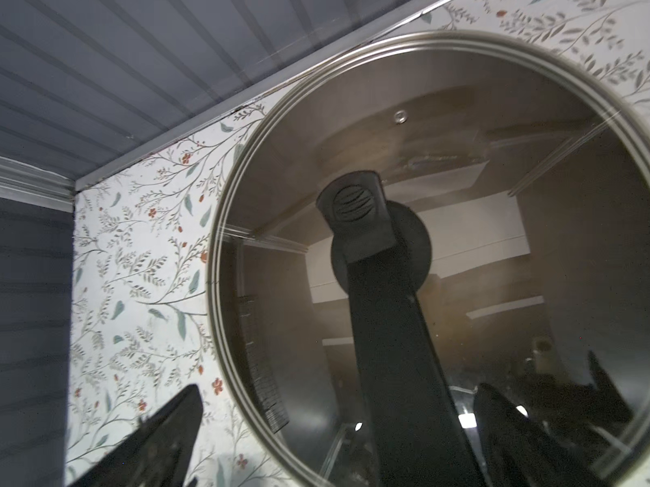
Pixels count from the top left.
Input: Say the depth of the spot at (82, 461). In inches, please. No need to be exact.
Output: 16in
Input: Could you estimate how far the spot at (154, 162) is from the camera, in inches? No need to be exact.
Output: 17in
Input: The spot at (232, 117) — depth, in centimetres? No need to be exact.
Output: 38cm
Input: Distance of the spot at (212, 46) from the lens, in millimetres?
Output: 346mm
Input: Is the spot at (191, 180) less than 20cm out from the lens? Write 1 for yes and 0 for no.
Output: 0
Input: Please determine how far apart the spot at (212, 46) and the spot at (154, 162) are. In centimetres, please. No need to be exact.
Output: 19cm
